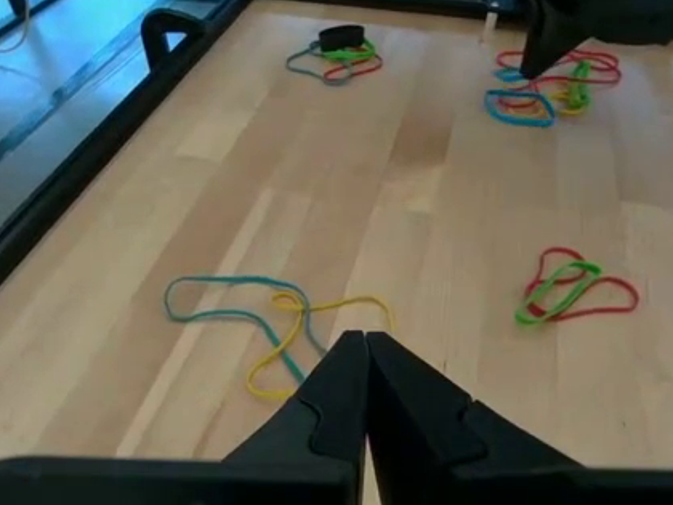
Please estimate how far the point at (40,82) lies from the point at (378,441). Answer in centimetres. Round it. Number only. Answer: 286
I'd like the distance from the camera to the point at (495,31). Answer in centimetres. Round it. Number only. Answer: 64
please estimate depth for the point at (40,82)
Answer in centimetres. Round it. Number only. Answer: 241
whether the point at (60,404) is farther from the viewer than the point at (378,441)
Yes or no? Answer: Yes
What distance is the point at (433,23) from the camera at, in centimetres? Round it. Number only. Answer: 66
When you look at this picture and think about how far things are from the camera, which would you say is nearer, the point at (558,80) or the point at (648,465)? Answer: point at (648,465)
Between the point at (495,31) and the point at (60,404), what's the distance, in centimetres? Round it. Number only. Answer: 61
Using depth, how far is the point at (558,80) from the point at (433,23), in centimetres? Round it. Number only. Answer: 18
